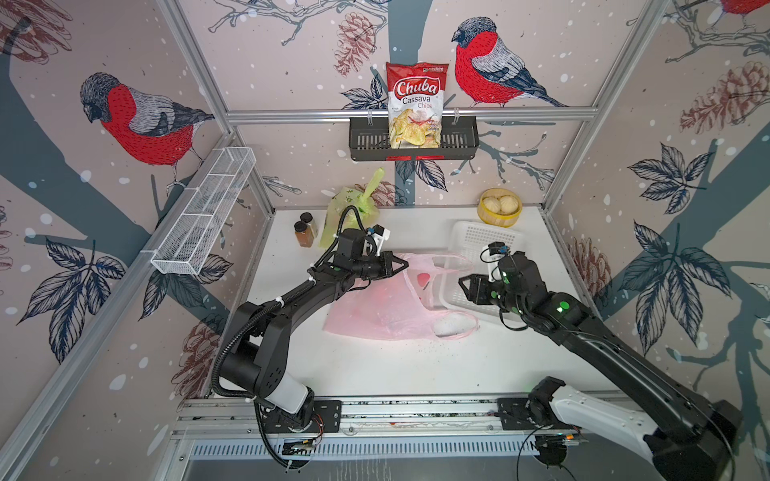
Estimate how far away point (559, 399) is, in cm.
62.7
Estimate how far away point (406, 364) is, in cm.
82.2
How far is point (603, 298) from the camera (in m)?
0.96
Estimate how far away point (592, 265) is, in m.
1.01
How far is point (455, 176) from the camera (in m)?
1.19
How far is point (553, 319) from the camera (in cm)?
50.4
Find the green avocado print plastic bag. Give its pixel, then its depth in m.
(346, 196), 0.985 m
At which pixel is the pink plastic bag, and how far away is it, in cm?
(396, 305), 87.5 cm
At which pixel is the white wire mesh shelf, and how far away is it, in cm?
(233, 162), 94.3 cm
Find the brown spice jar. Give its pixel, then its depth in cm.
(304, 235), 105.8 cm
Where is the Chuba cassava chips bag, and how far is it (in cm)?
(415, 119), 86.7 cm
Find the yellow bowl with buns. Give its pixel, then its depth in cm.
(497, 207), 115.2 cm
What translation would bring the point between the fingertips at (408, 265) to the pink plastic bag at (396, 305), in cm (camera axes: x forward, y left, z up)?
3.4, 3.4, -12.4
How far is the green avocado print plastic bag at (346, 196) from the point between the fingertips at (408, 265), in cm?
32.8
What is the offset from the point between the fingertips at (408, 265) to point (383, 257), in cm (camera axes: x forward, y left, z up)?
-8.0, 6.7, 3.0
